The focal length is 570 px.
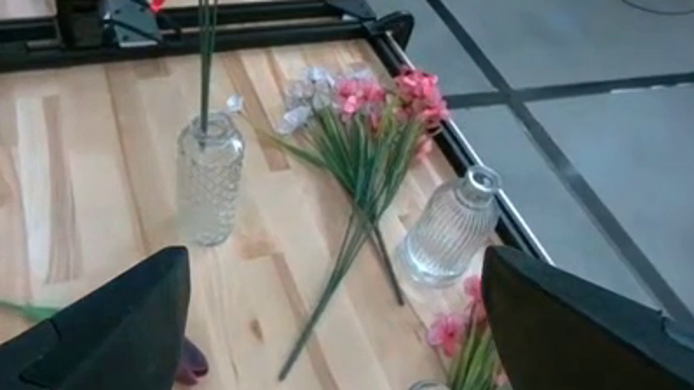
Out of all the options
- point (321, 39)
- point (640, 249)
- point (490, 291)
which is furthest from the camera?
point (640, 249)

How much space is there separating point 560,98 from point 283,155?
1.941m

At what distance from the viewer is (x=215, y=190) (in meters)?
0.471

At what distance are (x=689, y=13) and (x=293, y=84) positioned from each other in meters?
3.055

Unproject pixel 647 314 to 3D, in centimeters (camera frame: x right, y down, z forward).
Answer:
(4.1, 1.6, 8.1)

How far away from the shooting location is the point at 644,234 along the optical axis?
1.926 meters

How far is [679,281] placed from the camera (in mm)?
1827

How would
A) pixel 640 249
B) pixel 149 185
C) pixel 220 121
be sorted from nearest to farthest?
pixel 220 121 → pixel 149 185 → pixel 640 249

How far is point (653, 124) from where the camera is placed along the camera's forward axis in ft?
7.645

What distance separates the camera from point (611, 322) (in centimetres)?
7.7

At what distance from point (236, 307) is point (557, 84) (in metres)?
2.150

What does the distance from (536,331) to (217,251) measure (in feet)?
1.495

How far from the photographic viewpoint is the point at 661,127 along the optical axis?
232.7 cm

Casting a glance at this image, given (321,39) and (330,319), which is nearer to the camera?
(330,319)

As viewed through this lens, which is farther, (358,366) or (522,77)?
(522,77)

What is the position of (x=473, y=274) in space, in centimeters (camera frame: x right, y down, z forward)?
(12.1, 7.7, 56.8)

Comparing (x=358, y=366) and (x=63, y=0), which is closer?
(x=358, y=366)

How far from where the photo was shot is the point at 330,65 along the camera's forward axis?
728 millimetres

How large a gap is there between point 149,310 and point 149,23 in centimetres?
65.0

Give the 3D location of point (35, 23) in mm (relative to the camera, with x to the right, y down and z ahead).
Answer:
(-364, -201, 625)

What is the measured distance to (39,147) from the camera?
0.543 metres

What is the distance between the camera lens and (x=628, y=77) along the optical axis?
250.2 cm

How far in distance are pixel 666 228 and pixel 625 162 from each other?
0.290 metres
